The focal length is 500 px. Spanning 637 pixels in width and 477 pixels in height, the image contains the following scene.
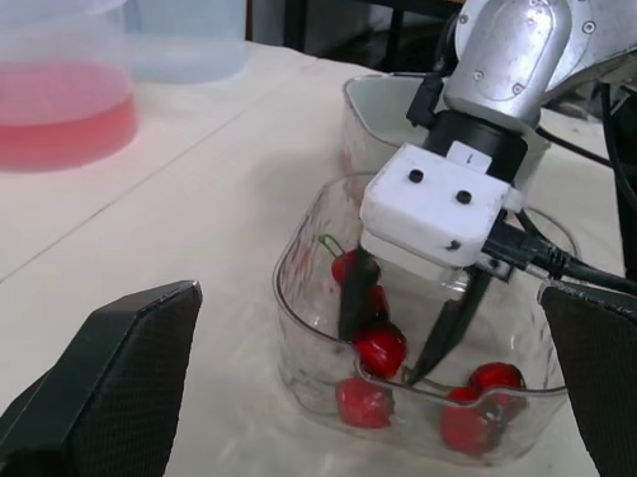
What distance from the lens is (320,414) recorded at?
25.6 cm

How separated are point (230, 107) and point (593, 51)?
16.70 inches

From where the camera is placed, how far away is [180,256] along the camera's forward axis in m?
0.35

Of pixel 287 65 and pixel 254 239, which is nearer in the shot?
pixel 254 239

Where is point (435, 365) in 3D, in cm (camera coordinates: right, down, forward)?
(6.3, 6.8, 26.3)

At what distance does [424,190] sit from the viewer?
0.18 meters

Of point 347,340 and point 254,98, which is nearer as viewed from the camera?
point 347,340

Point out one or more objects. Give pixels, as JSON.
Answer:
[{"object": "clear bowl", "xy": [296, 286]}]

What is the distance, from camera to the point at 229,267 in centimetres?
34.8

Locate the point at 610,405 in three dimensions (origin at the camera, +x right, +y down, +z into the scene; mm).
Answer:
(45, 26, 75)

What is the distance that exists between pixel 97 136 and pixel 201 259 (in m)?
0.18

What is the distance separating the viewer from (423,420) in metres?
0.23

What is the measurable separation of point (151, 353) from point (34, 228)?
13.79 inches

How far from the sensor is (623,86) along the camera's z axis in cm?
24.6

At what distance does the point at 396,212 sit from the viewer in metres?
0.17

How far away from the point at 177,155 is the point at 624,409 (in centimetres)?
45.5

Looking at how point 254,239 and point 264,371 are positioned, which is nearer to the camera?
point 264,371

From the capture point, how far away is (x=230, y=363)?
0.28 meters
